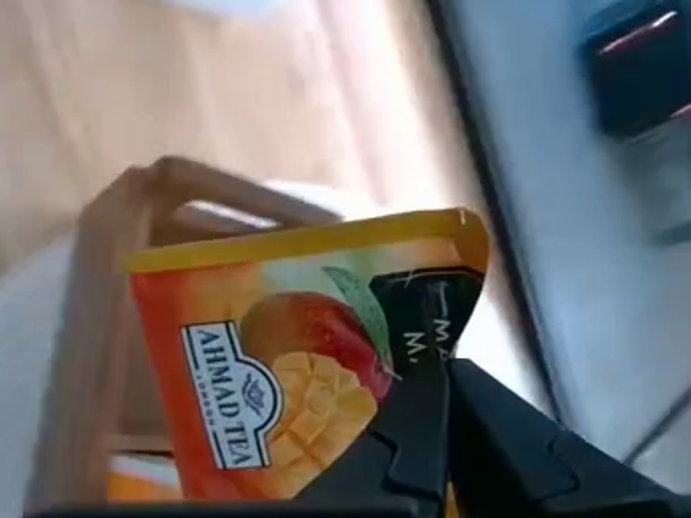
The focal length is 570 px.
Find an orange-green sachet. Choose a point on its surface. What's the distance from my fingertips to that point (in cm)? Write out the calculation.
Where the fingertips would meet: at (453, 380), depth: about 10.9 cm
Orange-green sachet: at (296, 316), depth: about 10.4 cm
Forward = object depth - fingertip depth = 10.4 - 10.9 = -0.5 cm
Right of the fingertips: about -2.9 cm
Down from the fingertips: about -1.2 cm
Distance = sqrt(forward^2 + right^2 + down^2) = sqrt((-0.5)^2 + (-2.9)^2 + (-1.2)^2) = 3.2 cm
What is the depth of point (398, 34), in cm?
36.2
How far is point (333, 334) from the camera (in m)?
0.104
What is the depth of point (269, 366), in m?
0.107
